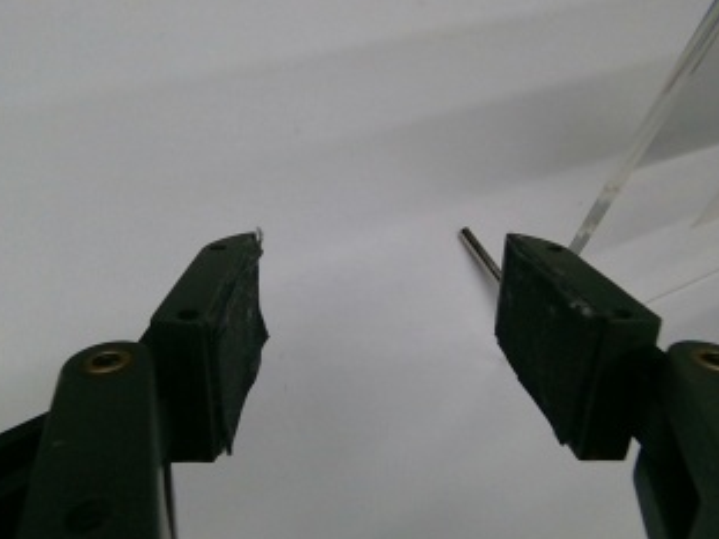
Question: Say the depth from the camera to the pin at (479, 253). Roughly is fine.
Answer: 0.25 m

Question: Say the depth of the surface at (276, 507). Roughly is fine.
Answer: 0.18 m

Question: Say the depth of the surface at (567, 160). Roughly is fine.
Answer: 0.30 m

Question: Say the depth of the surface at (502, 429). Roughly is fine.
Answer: 0.21 m

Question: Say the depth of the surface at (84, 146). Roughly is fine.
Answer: 0.24 m

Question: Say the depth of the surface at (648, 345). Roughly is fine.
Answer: 0.08 m

